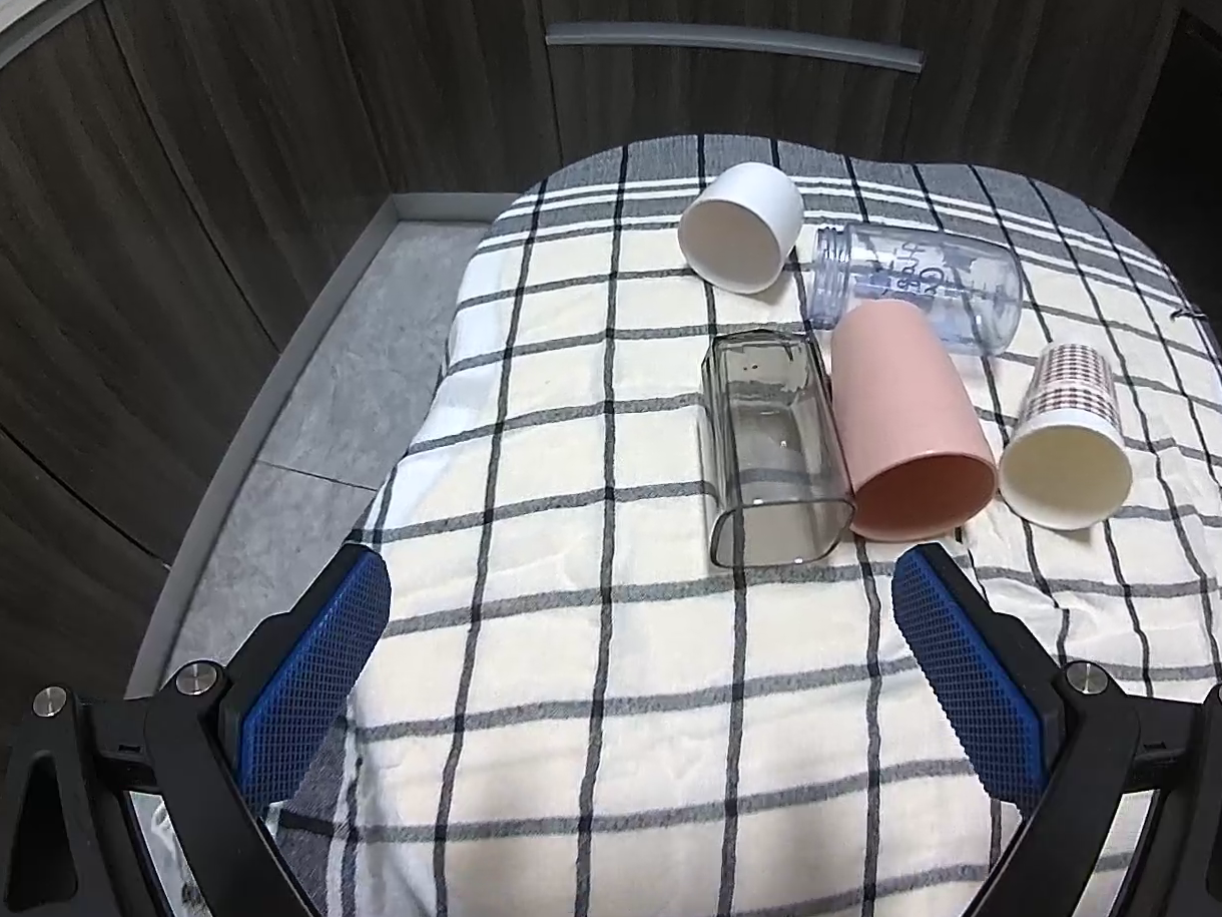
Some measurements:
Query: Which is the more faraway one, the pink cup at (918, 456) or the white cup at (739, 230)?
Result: white cup
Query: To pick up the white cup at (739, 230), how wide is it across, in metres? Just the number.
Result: 0.065
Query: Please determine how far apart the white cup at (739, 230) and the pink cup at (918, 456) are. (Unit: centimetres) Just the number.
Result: 18.1
